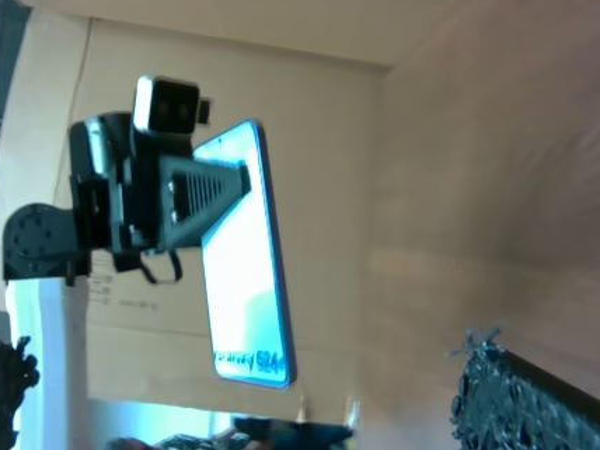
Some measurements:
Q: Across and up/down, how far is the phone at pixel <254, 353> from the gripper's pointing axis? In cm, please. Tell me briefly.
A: It's 0.3 cm to the right and 12.6 cm down.
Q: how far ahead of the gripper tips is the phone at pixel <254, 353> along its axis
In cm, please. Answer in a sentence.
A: Measured along the approach axis, the fingertips are short of the phone at pixel <254, 353> by 13.5 cm.
